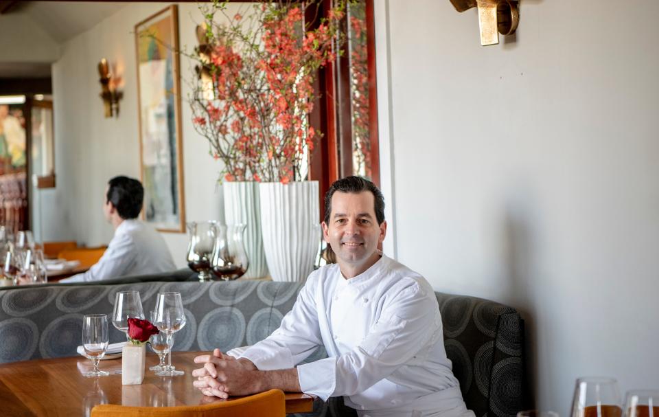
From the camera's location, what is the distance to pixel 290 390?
7.06ft

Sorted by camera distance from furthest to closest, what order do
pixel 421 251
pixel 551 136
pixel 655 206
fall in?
pixel 421 251 → pixel 551 136 → pixel 655 206

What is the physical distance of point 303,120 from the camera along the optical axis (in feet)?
12.2

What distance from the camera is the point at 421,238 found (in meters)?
3.16

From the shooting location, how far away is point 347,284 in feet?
8.29

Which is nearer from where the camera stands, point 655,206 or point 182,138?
point 655,206

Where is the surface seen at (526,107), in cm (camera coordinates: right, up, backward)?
(62, 32, -247)

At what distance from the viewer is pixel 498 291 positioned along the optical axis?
271cm

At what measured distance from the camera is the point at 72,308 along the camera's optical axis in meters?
3.24

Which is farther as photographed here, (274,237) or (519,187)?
(274,237)

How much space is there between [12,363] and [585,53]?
6.79ft

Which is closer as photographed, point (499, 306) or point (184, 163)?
point (499, 306)

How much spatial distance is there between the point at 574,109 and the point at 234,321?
168 centimetres

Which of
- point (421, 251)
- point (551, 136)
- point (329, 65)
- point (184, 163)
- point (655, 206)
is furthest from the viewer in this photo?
point (184, 163)

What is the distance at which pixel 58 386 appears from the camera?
2254mm

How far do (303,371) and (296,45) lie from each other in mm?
2150

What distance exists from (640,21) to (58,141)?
9.30 metres

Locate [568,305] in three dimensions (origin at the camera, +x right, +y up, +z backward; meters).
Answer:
(0.71, -0.29, -2.35)

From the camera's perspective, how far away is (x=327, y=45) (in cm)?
401

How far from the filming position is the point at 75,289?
10.9 feet

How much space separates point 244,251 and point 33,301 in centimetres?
94

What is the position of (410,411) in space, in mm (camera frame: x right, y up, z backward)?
(249, -622, -2416)

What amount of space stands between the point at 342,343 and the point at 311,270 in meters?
1.07
